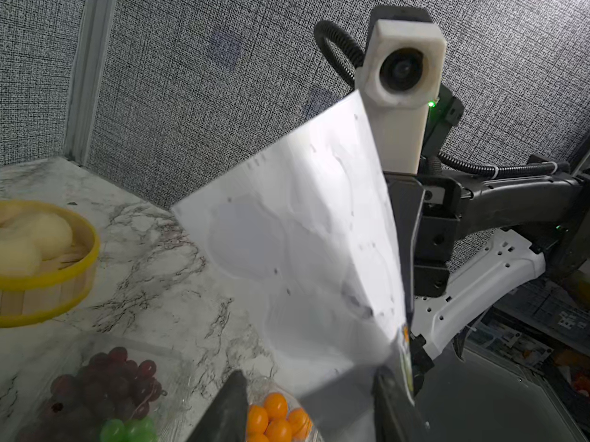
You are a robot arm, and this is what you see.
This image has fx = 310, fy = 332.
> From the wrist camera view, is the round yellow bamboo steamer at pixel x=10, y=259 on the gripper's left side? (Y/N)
Y
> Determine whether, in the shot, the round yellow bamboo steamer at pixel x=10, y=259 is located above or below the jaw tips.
In the shot, the round yellow bamboo steamer at pixel x=10, y=259 is above the jaw tips.
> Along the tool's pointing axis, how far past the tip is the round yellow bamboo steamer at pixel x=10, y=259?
Still 8.7in.
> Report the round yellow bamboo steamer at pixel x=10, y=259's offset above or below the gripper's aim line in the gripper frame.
It's 4.6in down in the gripper's frame.
